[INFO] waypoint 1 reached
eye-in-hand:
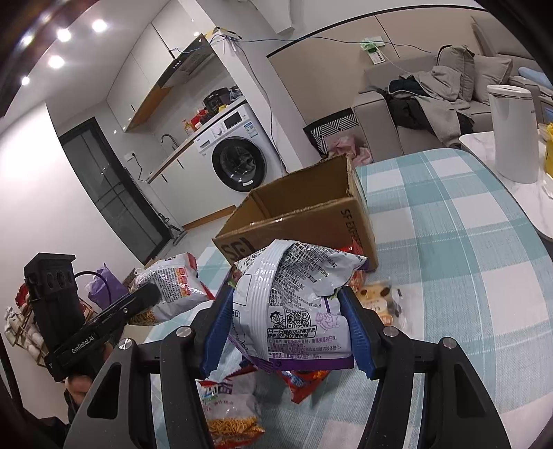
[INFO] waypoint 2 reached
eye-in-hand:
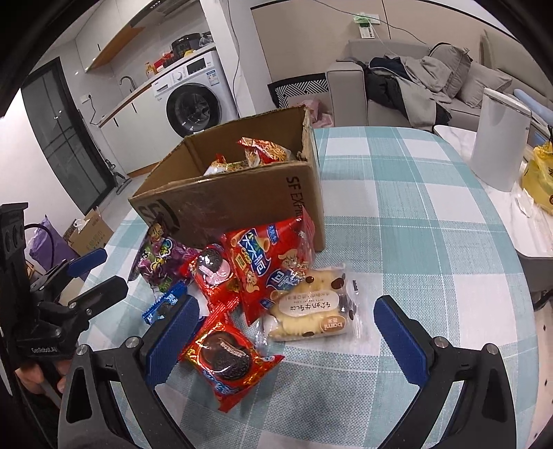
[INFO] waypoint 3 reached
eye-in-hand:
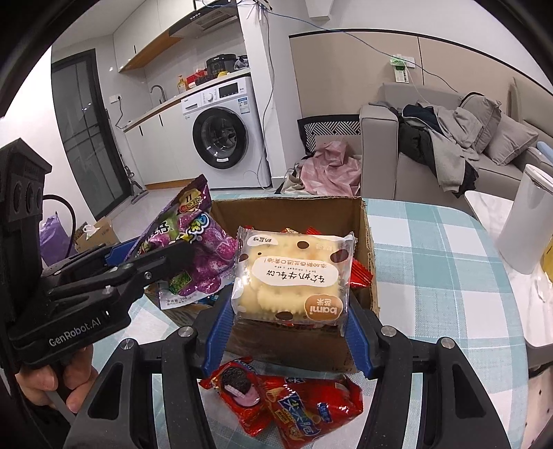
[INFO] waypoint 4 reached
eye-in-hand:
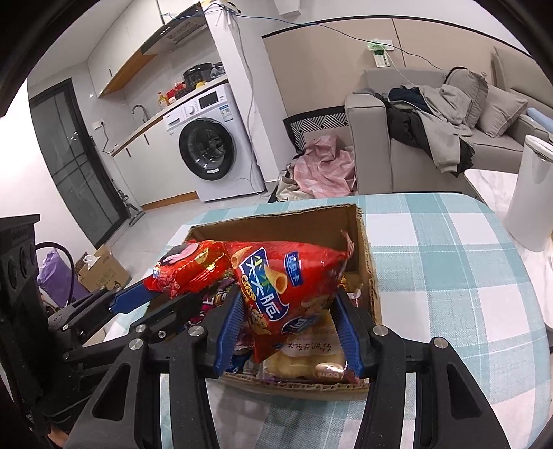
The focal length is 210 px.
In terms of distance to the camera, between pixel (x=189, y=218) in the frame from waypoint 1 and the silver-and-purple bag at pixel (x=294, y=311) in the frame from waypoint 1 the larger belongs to pixel (x=189, y=218) in the frame from waypoint 1.
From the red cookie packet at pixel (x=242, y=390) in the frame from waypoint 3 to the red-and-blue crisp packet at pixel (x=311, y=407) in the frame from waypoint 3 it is 0.1 m.
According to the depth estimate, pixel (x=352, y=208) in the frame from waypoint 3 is 0.3 m from the camera.
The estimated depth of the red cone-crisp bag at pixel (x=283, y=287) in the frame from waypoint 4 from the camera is 0.1 m.
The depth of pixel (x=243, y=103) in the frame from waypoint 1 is 1.6 m.
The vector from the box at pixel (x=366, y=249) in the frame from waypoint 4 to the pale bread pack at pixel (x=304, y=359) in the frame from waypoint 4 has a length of 0.1 m.
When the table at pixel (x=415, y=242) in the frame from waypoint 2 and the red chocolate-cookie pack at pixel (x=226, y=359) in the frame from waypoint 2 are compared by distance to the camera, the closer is the red chocolate-cookie pack.
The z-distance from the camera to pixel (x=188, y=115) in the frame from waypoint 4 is 1.4 m.
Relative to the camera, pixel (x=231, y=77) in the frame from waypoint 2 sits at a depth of 1.3 m.
